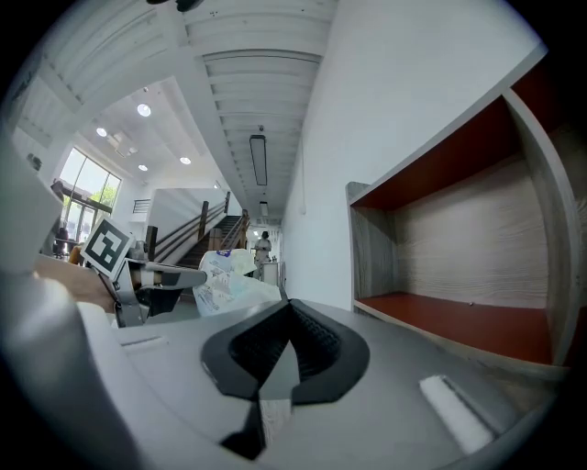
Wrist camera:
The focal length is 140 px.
**Question:** How far does the camera sit from the spot at pixel (207, 218) in m?
**Answer:** 4.42 m.

**Question:** How far does the spot at pixel (270, 282) lie from the point of view of this shot in m?
**Answer:** 3.02 m.

**Question:** I want to know how far the spot at pixel (289, 145) is from the camera. Answer in m.
**Answer:** 1.98 m.

